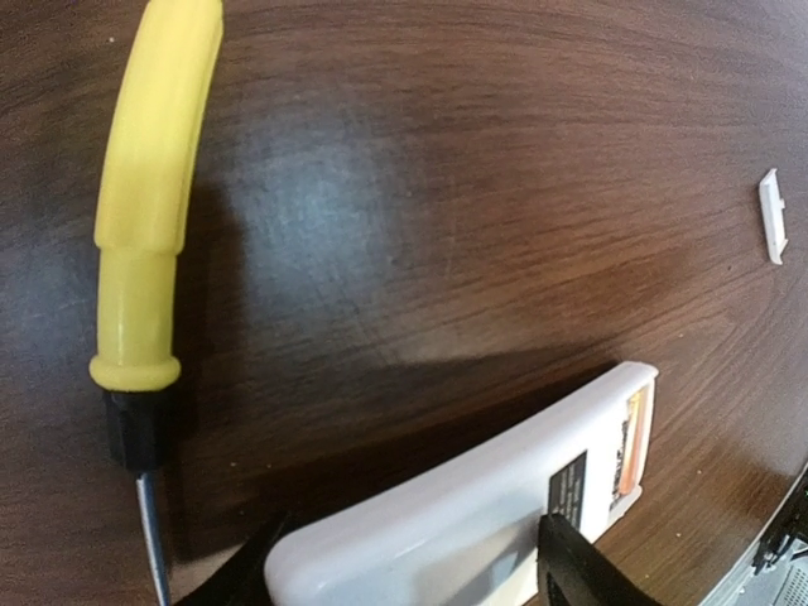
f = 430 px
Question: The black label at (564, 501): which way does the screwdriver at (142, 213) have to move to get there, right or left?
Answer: right

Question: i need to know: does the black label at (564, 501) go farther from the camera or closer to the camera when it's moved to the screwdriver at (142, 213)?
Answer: closer

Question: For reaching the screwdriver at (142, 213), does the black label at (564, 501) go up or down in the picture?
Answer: up

